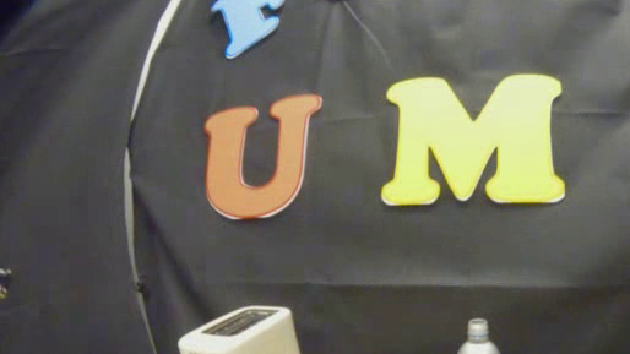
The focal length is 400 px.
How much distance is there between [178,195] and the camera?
1.075m

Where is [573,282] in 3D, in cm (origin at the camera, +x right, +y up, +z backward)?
(46.7, -21.0, -58.3)

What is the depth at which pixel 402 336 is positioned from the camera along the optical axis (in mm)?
745

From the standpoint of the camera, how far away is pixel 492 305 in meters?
0.658

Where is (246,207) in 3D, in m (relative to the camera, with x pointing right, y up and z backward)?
(-0.167, -0.072, -0.957)

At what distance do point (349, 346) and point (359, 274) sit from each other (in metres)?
0.181

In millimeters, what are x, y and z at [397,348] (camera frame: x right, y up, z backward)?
(158, -405, -746)

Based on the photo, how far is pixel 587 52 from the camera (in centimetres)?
65.8

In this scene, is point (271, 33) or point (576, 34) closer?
point (576, 34)

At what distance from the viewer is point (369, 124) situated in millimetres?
838

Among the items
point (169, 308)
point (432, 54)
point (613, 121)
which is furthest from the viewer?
point (169, 308)

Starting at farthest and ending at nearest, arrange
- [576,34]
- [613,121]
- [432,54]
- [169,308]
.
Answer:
1. [169,308]
2. [432,54]
3. [576,34]
4. [613,121]

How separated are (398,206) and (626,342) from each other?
559mm

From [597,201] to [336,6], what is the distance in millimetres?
823

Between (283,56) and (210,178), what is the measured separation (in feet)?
1.249

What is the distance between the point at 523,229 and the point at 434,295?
0.767 feet

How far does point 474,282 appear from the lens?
27.08 inches

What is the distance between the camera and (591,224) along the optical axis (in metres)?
0.586

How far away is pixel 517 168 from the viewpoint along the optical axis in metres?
0.693

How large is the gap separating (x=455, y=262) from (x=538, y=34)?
59.4 centimetres

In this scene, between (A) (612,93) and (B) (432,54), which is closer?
(A) (612,93)

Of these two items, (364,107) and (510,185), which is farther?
(364,107)

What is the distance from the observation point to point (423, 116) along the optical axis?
0.815 meters
